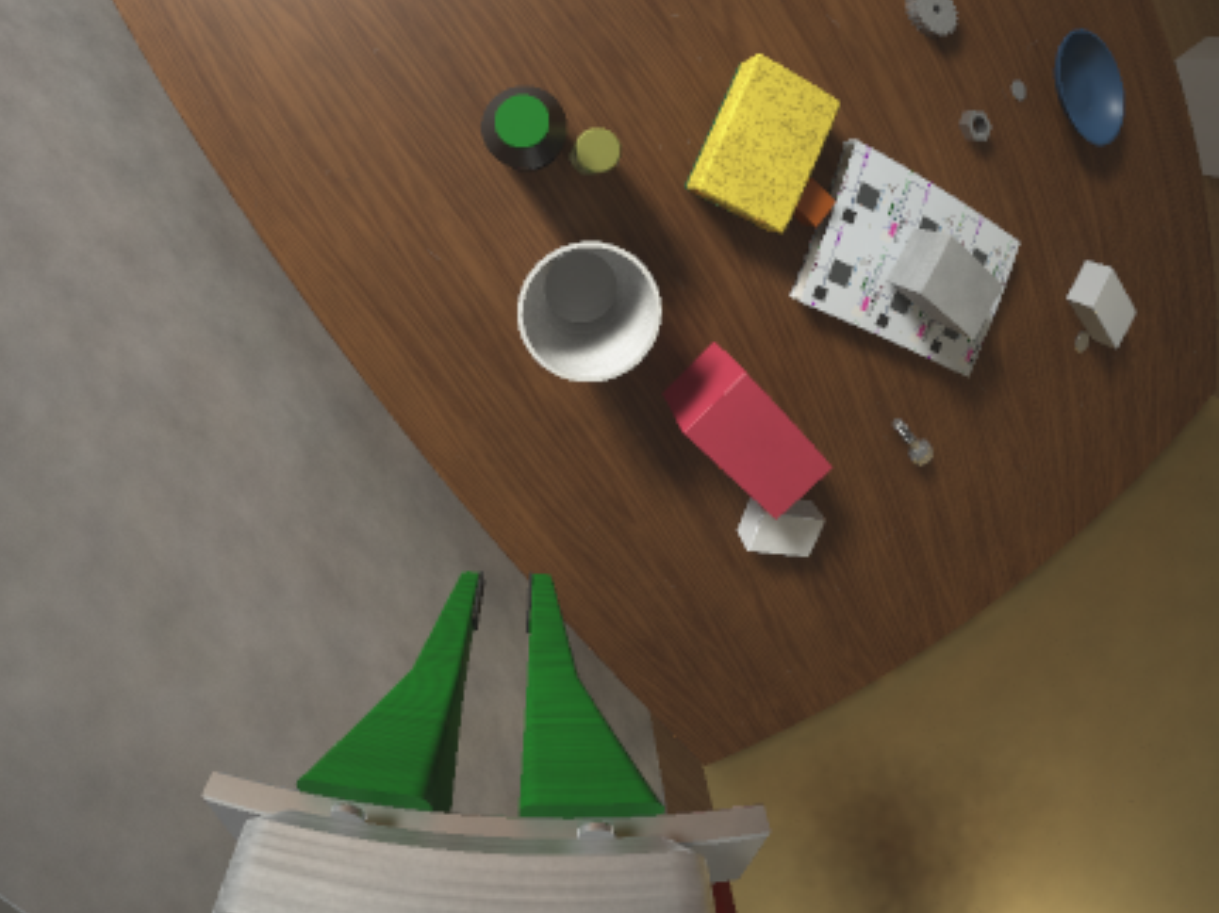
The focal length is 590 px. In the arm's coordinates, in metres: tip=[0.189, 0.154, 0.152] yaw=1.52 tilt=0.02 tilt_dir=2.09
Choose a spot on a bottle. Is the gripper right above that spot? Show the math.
Bottle: at (524, 128)
Spot straight below the gripper: (529, 334)
Gap right in the picture ~ -0.003 m
Gap up in the picture ~ 0.123 m
Picture right, in the arm's axes = (cos(yaw), sin(yaw)) = (cos(1.52), sin(1.52)) = (0.051, 0.999)
Picture up, in the arm's axes = (-sin(yaw), cos(yaw)) = (-0.999, 0.051)
Move = gap right * picture right + gap up * picture up = -0.003 * (0.051, 0.999) + 0.123 * (-0.999, 0.051) = (-0.123, 0.003) m
Target = tip + move = (0.189, 0.154) + (-0.123, 0.003) = (0.066, 0.157) m
Length of the move = sqrt((-0.123)**2 + 0.003**2) = 0.123 m
Lined up (within 0.02 m)? 0.123 >= 0.02, so no
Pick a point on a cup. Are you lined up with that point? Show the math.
Cup: at (589, 312)
Spot straight below the gripper: (529, 334)
Gap right in the picture ~ 0.043 m
Gap up in the picture ~ -0.004 m
Picture right, in the arm's axes = (cos(yaw), sin(yaw)) = (cos(1.52), sin(1.52)) = (0.051, 0.999)
Picture up, in the arm's axes = (-sin(yaw), cos(yaw)) = (-0.999, 0.051)
Move = gap right * picture right + gap up * picture up = 0.043 * (0.051, 0.999) + (-0.004) * (-0.999, 0.051) = (0.006, 0.043) m
Target = tip + move = (0.189, 0.154) + (0.006, 0.043) = (0.195, 0.197) m
Length of the move = sqrt(0.006**2 + 0.043**2) = 0.043 m
Lined up (within 0.02 m)? 0.043 >= 0.02, so no
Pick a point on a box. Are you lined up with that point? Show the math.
Box: at (782, 532)
Spot straight below the gripper: (529, 334)
Gap right in the picture ~ 0.219 m
Gap up in the picture ~ -0.184 m
Picture right, in the arm's axes = (cos(yaw), sin(yaw)) = (cos(1.52), sin(1.52)) = (0.051, 0.999)
Picture up, in the arm's axes = (-sin(yaw), cos(yaw)) = (-0.999, 0.051)
Move = gap right * picture right + gap up * picture up = 0.219 * (0.051, 0.999) + (-0.184) * (-0.999, 0.051) = (0.195, 0.209) m
Target = tip + move = (0.189, 0.154) + (0.195, 0.209) = (0.384, 0.363) m
Length of the move = sqrt(0.195**2 + 0.209**2) = 0.286 m
Lined up (within 0.02 m)? 0.286 >= 0.02, so no
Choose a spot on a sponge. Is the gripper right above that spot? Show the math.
Sponge: at (762, 145)
Spot straight below the gripper: (529, 334)
Gap right in the picture ~ 0.156 m
Gap up in the picture ~ 0.128 m
Picture right, in the arm's axes = (cos(yaw), sin(yaw)) = (cos(1.52), sin(1.52)) = (0.051, 0.999)
Picture up, in the arm's axes = (-sin(yaw), cos(yaw)) = (-0.999, 0.051)
Move = gap right * picture right + gap up * picture up = 0.156 * (0.051, 0.999) + 0.128 * (-0.999, 0.051) = (-0.120, 0.162) m
Target = tip + move = (0.189, 0.154) + (-0.120, 0.162) = (0.069, 0.316) m
Length of the move = sqrt((-0.120)**2 + 0.162**2) = 0.202 m
Lined up (within 0.02 m)? 0.202 >= 0.02, so no
